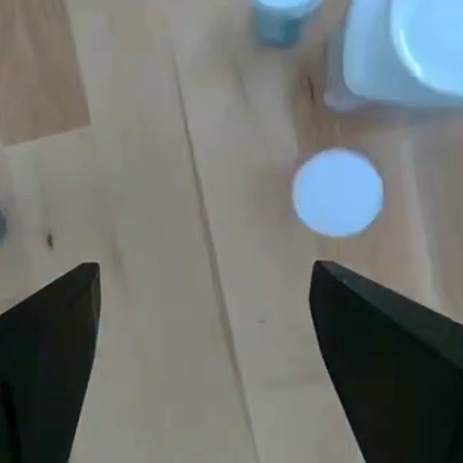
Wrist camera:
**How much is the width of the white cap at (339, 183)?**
About 2.6 centimetres.

